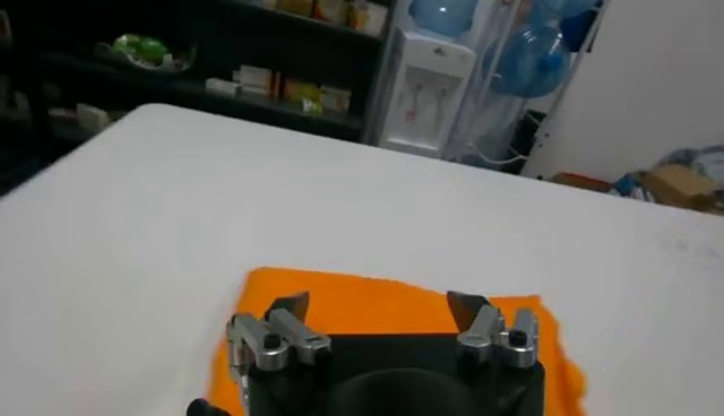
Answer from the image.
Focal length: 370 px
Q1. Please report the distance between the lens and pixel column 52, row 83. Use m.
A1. Looks like 1.752 m.

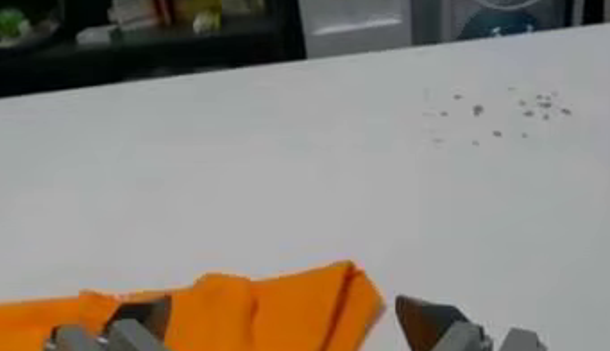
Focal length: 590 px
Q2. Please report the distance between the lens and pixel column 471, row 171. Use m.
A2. Looks like 0.466 m.

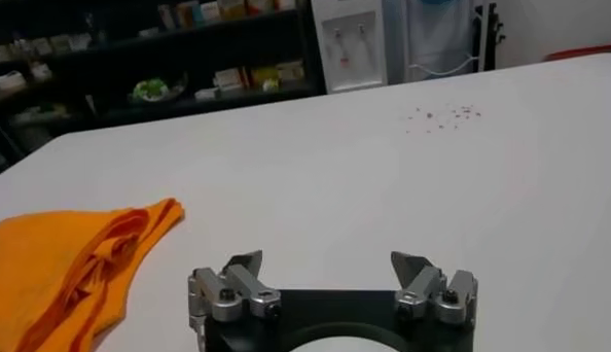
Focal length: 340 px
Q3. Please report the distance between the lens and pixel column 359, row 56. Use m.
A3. Looks like 1.581 m.

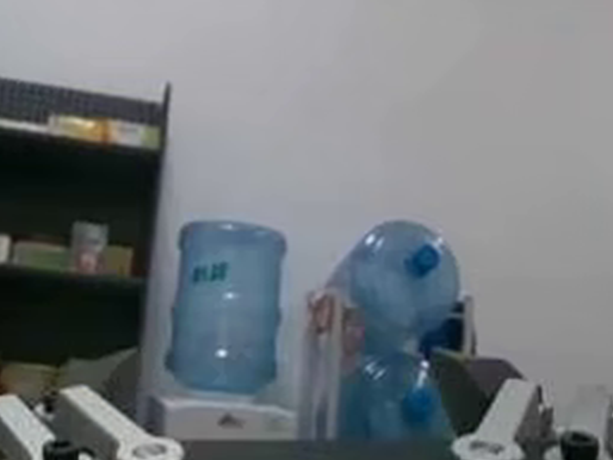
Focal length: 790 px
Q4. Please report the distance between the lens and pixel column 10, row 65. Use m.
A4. Looks like 2.053 m.

